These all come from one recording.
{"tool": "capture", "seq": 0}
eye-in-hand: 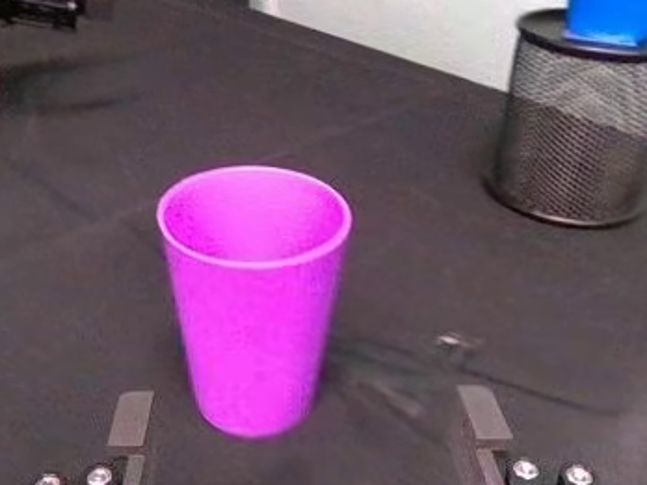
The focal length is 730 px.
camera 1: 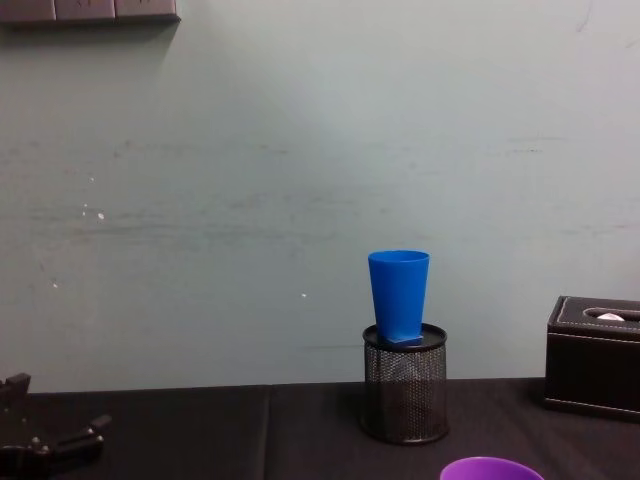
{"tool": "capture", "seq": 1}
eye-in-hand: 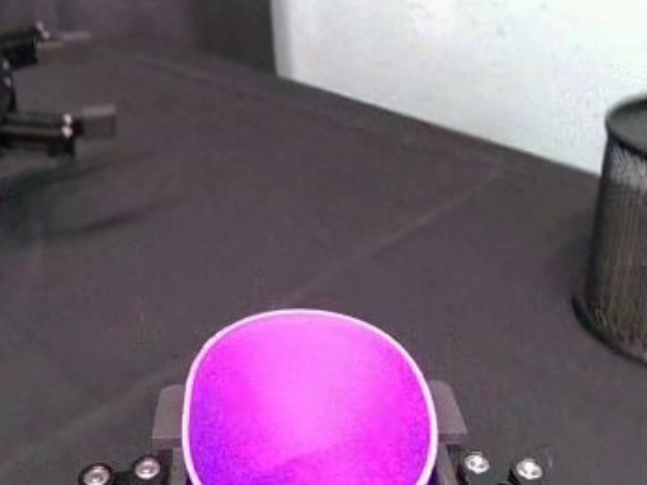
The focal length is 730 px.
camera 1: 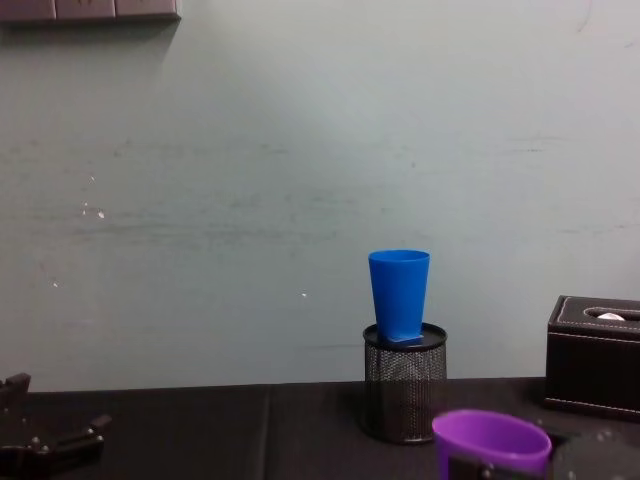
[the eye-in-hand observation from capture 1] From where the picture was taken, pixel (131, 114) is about 63 centimetres away.
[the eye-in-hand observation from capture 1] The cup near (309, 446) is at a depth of 18 centimetres.
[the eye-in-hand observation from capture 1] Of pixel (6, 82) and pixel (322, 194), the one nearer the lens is pixel (6, 82).
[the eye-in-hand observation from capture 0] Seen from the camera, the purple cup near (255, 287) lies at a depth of 22 centimetres.
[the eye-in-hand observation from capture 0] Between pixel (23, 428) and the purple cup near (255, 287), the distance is 11 centimetres.
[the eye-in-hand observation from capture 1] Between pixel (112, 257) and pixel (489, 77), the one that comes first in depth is pixel (112, 257).
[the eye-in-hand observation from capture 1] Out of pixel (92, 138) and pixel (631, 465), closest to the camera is pixel (631, 465).
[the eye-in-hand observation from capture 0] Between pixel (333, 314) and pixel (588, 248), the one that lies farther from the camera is pixel (588, 248).
